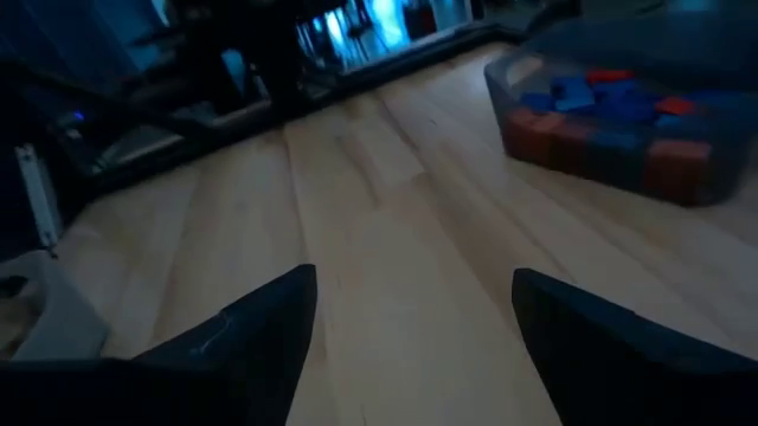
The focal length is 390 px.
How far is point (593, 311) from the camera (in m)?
0.08
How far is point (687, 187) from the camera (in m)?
0.25
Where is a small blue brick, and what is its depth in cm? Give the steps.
Pixel: (538, 101)
Opposite edges: (521, 102), (553, 102)
Apparent size = 553 - 521 = 32 px
Actual size ≈ 2.8 cm
Distance = focal length × actual size / apparent size = 390 × 2.8 / 32 = 34.1 cm
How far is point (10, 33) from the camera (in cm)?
335.0
